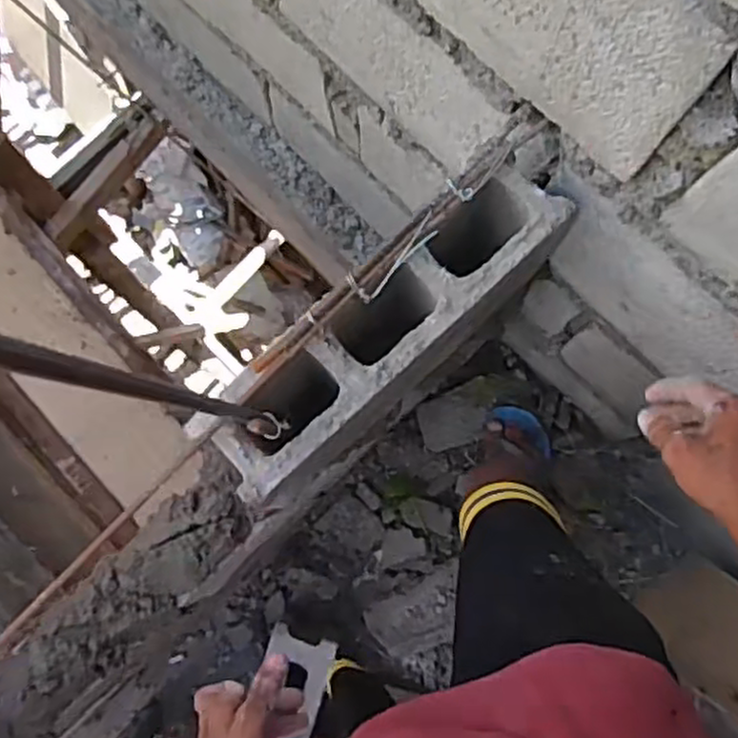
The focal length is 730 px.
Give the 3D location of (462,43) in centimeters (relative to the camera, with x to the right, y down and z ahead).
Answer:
(8.4, -29.1, 65.6)

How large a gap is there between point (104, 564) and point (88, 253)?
1.437m

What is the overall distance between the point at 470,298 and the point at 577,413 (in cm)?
60.6

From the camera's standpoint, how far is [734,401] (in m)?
0.495

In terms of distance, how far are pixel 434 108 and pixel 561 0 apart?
0.287m

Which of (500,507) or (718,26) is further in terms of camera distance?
(500,507)

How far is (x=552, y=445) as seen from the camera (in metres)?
1.142

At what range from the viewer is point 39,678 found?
0.764 metres

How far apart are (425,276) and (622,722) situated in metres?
0.371

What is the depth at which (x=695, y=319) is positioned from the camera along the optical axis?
0.691m

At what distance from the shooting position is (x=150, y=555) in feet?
2.563

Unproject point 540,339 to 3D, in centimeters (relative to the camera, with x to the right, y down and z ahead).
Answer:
(25.5, -4.3, 109.5)

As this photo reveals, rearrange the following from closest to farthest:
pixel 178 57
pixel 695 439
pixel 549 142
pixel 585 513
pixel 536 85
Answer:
pixel 695 439, pixel 536 85, pixel 549 142, pixel 585 513, pixel 178 57

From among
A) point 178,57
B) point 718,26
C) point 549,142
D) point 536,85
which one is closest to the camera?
point 718,26

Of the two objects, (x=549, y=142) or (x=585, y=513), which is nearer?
(x=549, y=142)

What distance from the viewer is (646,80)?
1.667ft

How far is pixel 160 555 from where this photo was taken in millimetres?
782

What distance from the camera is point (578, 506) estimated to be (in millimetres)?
1164

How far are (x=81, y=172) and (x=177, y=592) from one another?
4.543 feet

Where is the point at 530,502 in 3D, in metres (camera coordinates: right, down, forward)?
(0.150, 0.125, 0.683)

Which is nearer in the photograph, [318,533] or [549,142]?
[549,142]

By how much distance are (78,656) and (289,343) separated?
43.7cm

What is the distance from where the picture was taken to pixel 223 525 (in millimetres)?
792
